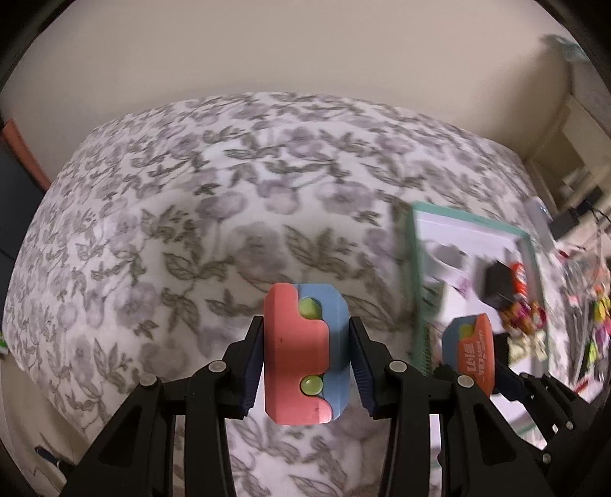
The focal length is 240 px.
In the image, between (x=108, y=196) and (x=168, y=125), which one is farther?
(x=168, y=125)

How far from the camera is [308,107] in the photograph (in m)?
0.38

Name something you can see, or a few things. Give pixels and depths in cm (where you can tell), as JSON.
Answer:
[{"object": "plain beige wall", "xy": [306, 50]}, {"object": "floral bedspread", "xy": [199, 237], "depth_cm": 26.2}]

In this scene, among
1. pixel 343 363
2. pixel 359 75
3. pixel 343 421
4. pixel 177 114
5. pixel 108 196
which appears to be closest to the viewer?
pixel 343 363

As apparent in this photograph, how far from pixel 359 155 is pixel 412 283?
20.3 centimetres

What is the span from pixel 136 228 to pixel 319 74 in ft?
1.47

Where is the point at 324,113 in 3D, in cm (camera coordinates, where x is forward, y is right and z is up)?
(37.0, 3.6, 27.4)

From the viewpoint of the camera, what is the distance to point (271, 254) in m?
0.25

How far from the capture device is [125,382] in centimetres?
18.6

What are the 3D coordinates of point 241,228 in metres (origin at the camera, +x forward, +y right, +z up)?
(0.267, -0.074, 0.040)

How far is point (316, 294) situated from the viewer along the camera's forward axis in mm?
112

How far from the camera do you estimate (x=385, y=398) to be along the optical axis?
0.06m

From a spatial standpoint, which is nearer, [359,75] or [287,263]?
[287,263]

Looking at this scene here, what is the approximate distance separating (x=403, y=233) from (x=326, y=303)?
20.0 centimetres

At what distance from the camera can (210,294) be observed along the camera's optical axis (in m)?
0.23

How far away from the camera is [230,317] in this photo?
22.5cm

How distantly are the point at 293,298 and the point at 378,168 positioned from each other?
278mm

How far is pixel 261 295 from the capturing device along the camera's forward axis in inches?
9.28
